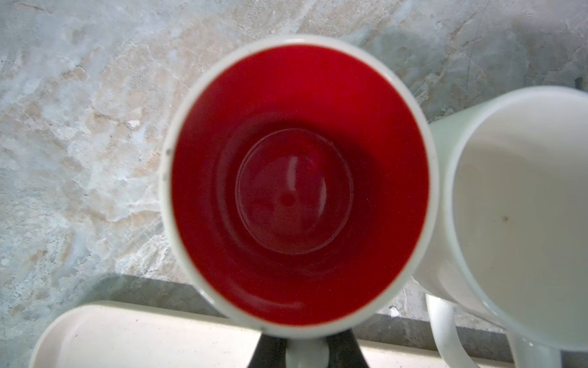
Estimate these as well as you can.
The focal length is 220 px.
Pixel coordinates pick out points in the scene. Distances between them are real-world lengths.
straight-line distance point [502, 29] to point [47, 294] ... 38 cm.
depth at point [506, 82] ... 16 cm.
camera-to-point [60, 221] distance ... 16 cm.
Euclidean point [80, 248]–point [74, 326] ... 5 cm.
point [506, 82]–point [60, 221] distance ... 34 cm.
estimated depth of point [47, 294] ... 16 cm.
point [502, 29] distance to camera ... 16 cm.
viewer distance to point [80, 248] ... 16 cm.
